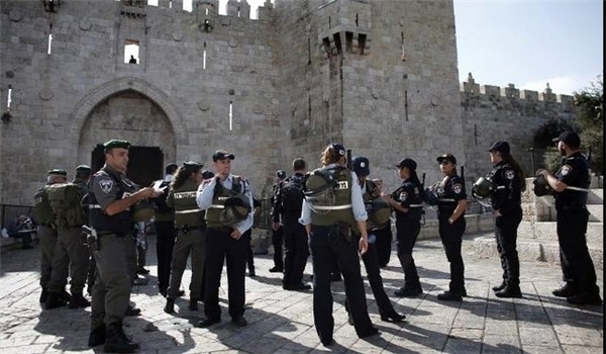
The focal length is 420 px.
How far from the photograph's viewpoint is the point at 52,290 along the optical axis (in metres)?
5.05

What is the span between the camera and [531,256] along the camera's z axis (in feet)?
24.2

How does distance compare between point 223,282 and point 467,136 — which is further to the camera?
point 467,136

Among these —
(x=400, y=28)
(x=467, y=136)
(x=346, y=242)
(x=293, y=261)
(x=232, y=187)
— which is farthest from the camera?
(x=467, y=136)

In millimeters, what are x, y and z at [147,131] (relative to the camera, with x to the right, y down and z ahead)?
(-5581, -1618, 15156)

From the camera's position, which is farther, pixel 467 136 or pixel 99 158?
pixel 467 136

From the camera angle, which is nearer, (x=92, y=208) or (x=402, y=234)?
(x=92, y=208)

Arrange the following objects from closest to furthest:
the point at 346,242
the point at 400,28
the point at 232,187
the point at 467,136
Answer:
the point at 346,242 < the point at 232,187 < the point at 400,28 < the point at 467,136

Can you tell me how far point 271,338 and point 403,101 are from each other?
467 inches

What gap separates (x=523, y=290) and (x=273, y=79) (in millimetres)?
12928

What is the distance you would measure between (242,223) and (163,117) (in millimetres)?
12201

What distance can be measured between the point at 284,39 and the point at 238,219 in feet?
43.8

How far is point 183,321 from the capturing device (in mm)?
4395

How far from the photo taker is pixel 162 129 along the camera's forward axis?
15312 mm

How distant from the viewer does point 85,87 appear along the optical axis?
14039mm

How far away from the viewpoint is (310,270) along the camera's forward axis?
7488mm

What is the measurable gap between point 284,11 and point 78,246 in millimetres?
13558

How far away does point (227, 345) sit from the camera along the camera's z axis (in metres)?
3.54

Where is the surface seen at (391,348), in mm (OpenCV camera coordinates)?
(697, 1350, 3320)

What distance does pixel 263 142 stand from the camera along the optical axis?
16.0m

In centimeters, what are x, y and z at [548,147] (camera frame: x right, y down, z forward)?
(1207, -146, 2066)

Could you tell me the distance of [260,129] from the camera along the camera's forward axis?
52.6ft

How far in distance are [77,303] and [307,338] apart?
3.10 meters
